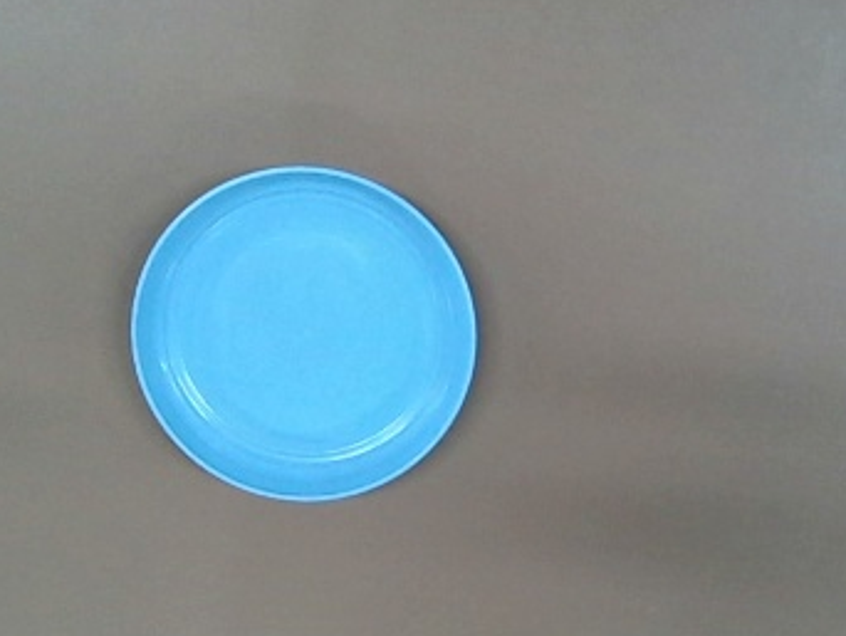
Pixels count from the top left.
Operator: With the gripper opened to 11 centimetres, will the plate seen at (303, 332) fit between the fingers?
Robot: no
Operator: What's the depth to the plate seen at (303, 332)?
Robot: approximately 56.8 centimetres
